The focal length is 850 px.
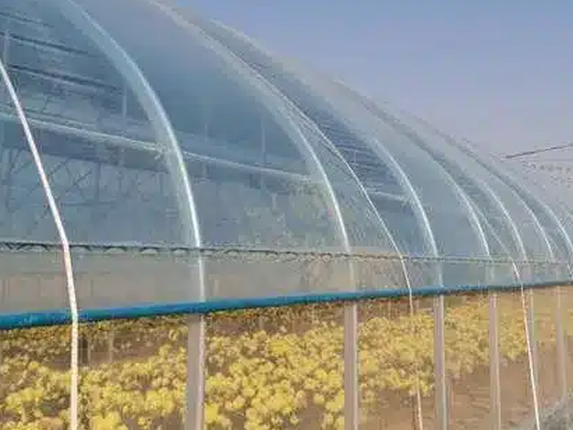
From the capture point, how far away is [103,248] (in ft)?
11.2

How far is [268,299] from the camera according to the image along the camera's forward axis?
428 centimetres

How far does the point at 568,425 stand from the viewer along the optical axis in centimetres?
960

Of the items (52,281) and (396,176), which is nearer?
(52,281)

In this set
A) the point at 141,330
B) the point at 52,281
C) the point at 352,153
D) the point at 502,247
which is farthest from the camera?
the point at 502,247

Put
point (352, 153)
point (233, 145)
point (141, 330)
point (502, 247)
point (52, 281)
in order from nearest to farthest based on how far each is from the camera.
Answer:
point (52, 281) → point (141, 330) → point (233, 145) → point (352, 153) → point (502, 247)

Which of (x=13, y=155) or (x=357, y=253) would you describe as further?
(x=357, y=253)

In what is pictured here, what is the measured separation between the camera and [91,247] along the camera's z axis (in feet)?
11.0

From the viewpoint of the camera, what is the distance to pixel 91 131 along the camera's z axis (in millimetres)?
3912

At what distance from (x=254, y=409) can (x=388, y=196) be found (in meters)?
2.06

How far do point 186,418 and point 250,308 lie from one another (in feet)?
2.04

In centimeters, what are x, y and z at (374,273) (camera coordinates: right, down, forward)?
(57, 38, 544)

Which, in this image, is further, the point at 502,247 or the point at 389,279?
the point at 502,247

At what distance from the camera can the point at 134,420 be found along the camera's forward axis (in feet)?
13.0

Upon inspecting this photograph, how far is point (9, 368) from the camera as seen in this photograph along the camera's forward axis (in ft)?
12.3

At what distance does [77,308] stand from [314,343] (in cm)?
213

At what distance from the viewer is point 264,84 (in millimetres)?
5947

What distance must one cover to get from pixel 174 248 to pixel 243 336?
91cm

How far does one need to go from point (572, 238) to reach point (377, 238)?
6346mm

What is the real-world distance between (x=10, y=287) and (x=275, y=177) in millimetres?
2318

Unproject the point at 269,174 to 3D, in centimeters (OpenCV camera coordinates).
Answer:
(-10, -24, 506)

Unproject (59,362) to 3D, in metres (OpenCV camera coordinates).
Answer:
(-0.92, 0.60, 3.54)

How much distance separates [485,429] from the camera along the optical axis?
287 inches
